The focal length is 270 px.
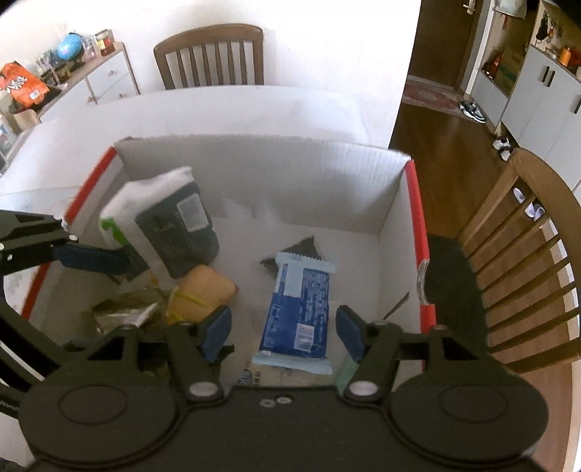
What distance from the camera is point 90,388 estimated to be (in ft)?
0.17

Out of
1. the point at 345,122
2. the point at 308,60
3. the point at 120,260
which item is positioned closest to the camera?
the point at 120,260

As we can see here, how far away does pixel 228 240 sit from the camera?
27.1 cm

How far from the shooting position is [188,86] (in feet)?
2.90

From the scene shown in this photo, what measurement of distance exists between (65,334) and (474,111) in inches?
99.87

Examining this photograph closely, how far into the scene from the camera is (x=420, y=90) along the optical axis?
1778 millimetres

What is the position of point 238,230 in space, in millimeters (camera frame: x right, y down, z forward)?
(-51, -33, 277)

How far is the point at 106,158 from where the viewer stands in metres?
0.20

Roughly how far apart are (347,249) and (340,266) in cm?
2.1

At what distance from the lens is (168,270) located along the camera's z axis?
0.22 m

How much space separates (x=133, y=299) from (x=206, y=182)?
125 millimetres

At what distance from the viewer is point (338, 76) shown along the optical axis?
88.3 cm

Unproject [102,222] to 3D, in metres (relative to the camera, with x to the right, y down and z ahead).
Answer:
(-0.127, -0.028, 0.156)

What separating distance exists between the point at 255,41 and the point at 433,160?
1165 mm

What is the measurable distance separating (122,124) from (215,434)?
1.800 ft

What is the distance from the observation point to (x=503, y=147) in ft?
4.55

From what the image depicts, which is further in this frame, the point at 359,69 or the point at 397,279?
the point at 359,69

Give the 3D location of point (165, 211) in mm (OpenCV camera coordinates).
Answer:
(-87, -37, 181)

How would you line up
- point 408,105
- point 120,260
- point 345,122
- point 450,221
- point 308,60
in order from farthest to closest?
point 408,105 > point 450,221 > point 308,60 > point 345,122 > point 120,260

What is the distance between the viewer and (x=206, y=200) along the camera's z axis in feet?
0.87

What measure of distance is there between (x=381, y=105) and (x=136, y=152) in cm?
108.7

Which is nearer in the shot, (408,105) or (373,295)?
(373,295)

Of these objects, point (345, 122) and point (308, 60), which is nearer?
point (345, 122)
